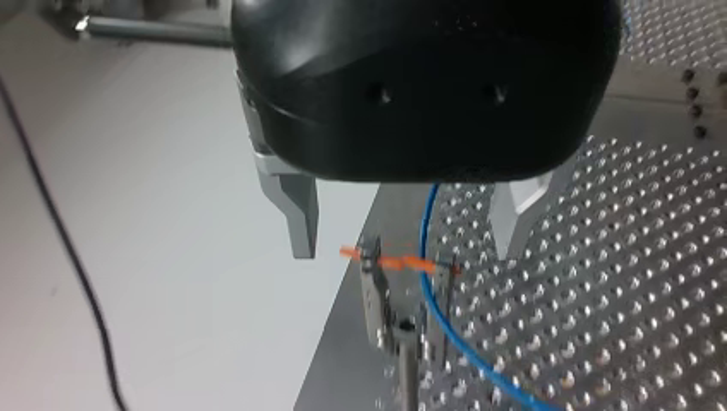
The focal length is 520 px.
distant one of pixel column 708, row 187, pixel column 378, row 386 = Pixel column 708, row 187
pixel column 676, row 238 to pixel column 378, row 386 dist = 24 centimetres
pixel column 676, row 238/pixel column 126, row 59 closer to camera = Pixel column 676, row 238
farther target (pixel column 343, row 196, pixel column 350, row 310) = Pixel column 343, row 196
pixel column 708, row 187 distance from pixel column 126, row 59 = 65 centimetres
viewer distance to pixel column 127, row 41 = 71 centimetres
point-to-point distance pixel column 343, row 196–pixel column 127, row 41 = 46 centimetres
